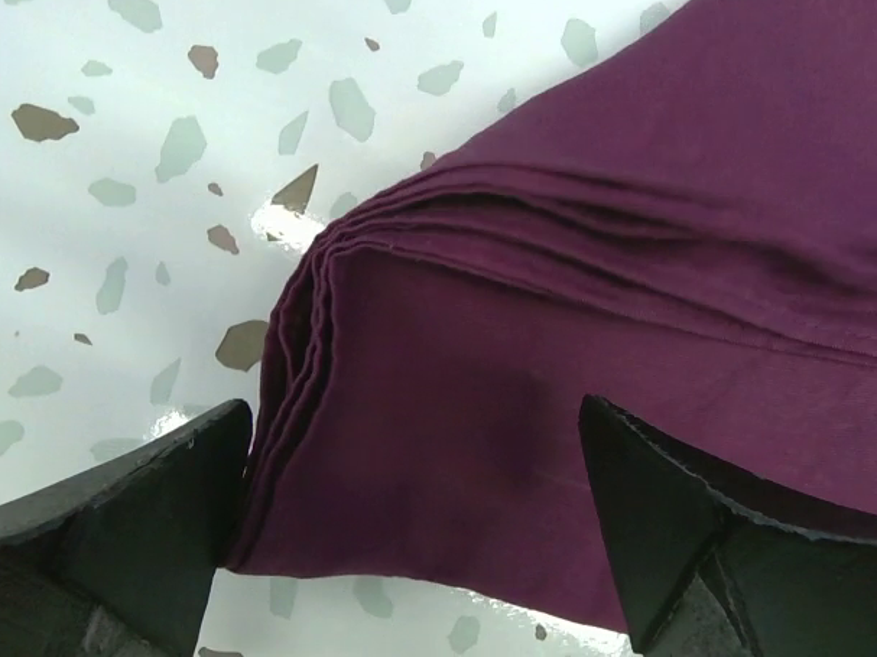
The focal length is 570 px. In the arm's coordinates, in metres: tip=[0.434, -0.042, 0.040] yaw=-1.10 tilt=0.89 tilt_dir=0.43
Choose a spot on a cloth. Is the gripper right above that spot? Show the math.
Cloth: pixel (666, 238)
Where the gripper would land: (415, 400)
Gap right in the image ≈ 0.074 m
Gap up in the image ≈ 0.049 m
Image right, in the arm's axes = (cos(yaw), sin(yaw)) = (cos(-1.10), sin(-1.10)) = (0.454, -0.891)
Image up, in the arm's axes = (-sin(yaw), cos(yaw)) = (0.891, 0.454)
Move = gap right × image right + gap up × image up = 0.074 × (0.454, -0.891) + 0.049 × (0.891, 0.454) = (0.077, -0.044) m
Target = tip + move = (0.434, -0.042) + (0.077, -0.044) = (0.511, -0.086) m
Length of the move = √(0.077² + (-0.044)²) = 0.089 m
Lined up (within 0.02 m)? 0.089 ≥ 0.02, so no
